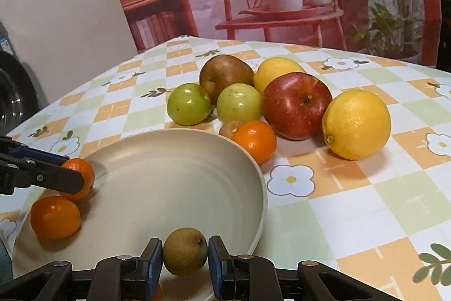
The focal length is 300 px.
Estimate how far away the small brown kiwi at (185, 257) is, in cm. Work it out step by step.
Physical size: about 2.3 cm
Edges: (185, 228), (185, 276)
Size in the image = 276 - 228 = 48 px
Distance = focal length * physical size / size in the image = 300 * 2.3 / 48 = 14.4 cm
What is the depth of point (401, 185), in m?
0.184
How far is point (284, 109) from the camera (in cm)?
23.4
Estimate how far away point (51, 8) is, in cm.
107.8
